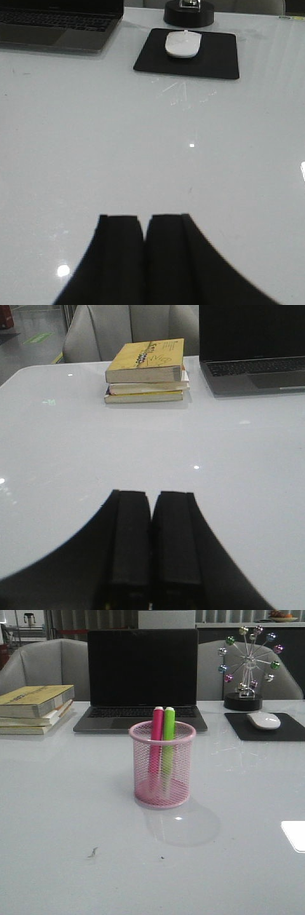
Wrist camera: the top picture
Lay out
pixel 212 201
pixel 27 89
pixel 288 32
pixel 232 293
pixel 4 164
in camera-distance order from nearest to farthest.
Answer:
pixel 232 293 → pixel 212 201 → pixel 4 164 → pixel 27 89 → pixel 288 32

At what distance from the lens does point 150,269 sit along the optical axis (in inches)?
3.45

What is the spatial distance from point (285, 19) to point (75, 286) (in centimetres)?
85.3

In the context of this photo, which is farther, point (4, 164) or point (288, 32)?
point (288, 32)

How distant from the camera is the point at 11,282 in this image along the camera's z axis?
10.25 inches

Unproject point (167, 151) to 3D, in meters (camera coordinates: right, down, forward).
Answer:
(0.016, -0.001, 0.395)

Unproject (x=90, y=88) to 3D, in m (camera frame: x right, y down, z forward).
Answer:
(-0.088, -0.091, 0.507)

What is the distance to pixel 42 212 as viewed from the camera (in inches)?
12.41

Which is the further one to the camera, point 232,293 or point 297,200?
point 297,200

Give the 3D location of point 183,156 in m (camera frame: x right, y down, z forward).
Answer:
(0.033, 0.004, 0.389)

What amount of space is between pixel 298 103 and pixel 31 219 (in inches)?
14.75

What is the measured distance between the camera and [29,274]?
26.6cm

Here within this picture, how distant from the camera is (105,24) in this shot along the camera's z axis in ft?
2.308

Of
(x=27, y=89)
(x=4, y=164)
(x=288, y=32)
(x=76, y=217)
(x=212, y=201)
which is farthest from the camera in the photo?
(x=288, y=32)

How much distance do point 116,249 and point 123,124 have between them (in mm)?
350

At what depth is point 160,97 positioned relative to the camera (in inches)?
19.41

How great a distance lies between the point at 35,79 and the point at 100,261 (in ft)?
1.586

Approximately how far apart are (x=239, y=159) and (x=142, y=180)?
0.111m

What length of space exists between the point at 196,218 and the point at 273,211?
71 mm

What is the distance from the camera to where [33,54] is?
23.46 inches

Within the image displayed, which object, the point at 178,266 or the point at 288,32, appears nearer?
the point at 178,266

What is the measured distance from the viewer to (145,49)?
62.6 cm

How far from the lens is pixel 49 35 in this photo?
0.643 meters
